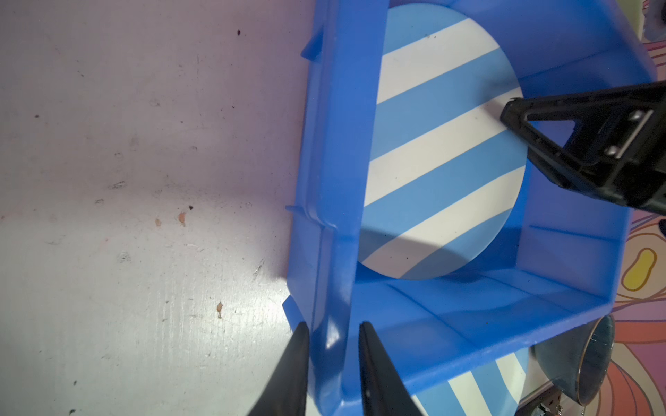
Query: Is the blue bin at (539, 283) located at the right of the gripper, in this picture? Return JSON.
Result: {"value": true}
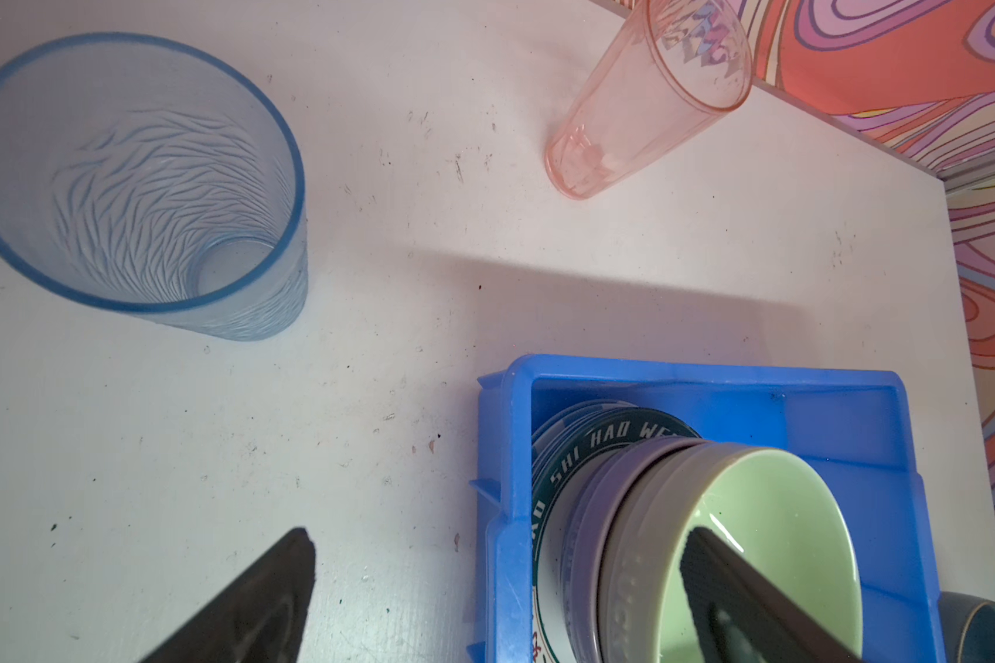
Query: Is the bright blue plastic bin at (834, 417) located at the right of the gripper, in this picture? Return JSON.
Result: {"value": true}
